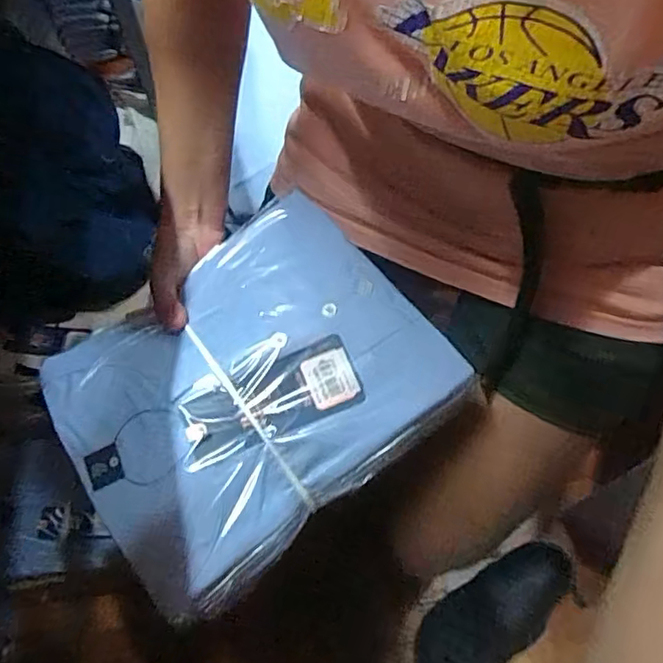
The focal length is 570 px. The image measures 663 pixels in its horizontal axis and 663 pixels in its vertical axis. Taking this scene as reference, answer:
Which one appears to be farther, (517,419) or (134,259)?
(134,259)

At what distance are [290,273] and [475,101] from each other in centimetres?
21.3

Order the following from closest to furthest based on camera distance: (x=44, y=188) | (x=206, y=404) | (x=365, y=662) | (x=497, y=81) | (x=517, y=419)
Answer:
(x=497, y=81) → (x=206, y=404) → (x=517, y=419) → (x=44, y=188) → (x=365, y=662)

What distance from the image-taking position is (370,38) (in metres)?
0.26

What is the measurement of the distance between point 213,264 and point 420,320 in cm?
17.0

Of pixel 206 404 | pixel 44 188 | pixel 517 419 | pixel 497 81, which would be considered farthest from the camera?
pixel 44 188

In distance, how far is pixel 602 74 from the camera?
0.627 ft

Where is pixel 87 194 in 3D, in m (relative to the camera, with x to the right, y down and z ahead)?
(-0.371, -0.208, 0.846)

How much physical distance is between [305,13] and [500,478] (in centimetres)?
39.0

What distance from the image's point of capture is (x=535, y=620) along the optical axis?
0.86 metres

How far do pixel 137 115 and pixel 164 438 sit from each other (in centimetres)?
60.4

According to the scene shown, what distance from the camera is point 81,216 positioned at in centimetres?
84.6

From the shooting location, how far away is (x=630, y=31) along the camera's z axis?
17.7 cm

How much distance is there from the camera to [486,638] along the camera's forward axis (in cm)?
86.0

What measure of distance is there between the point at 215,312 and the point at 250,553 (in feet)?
0.55

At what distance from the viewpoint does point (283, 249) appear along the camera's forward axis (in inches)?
17.06

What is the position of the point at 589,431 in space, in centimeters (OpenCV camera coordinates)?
(20.0, 7.7, 45.0)

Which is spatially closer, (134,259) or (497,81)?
(497,81)

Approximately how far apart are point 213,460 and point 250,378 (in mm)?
59

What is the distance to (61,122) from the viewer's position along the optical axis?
787 mm

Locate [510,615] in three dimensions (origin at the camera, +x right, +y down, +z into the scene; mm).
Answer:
(269, 429, 871)

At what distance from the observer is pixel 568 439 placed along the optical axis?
1.497ft

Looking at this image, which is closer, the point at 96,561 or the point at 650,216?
the point at 650,216
